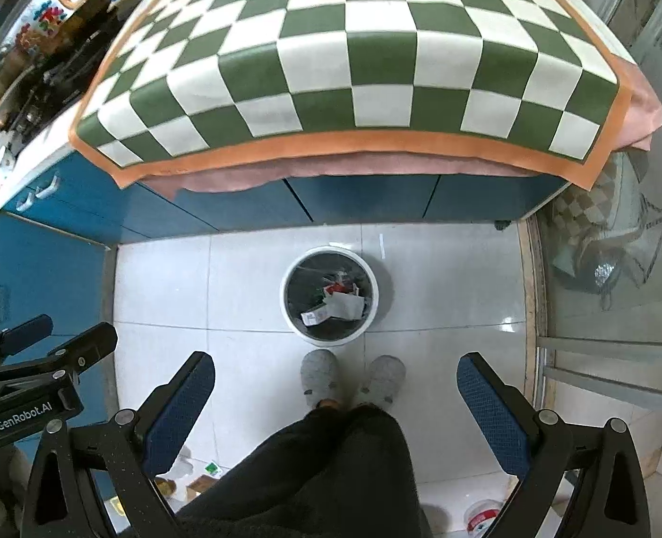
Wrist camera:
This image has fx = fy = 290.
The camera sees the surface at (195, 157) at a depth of 42.1cm.
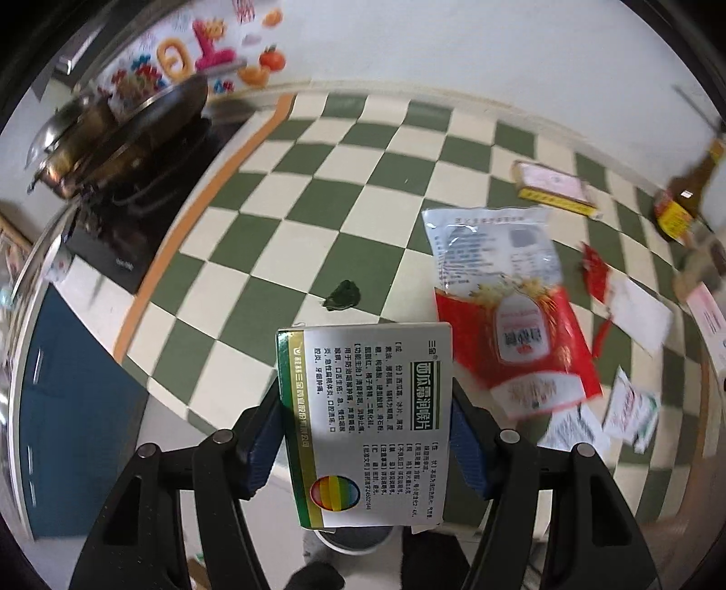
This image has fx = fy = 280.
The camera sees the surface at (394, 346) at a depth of 9.5cm.
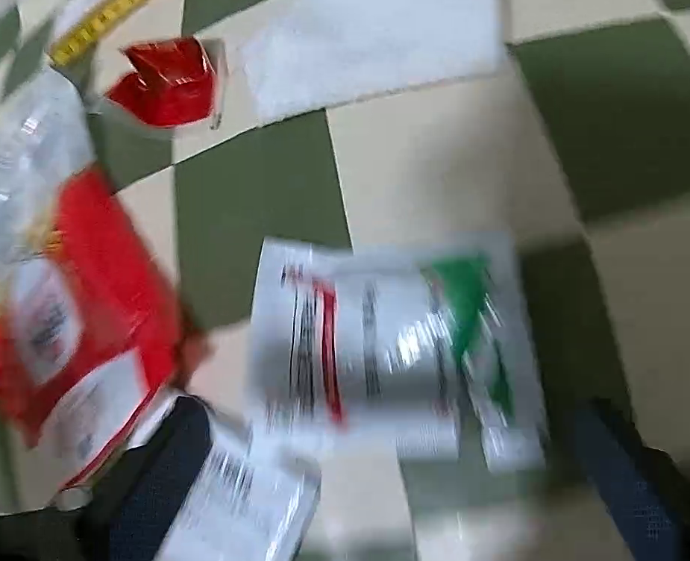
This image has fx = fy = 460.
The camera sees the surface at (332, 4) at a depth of 16.9cm.
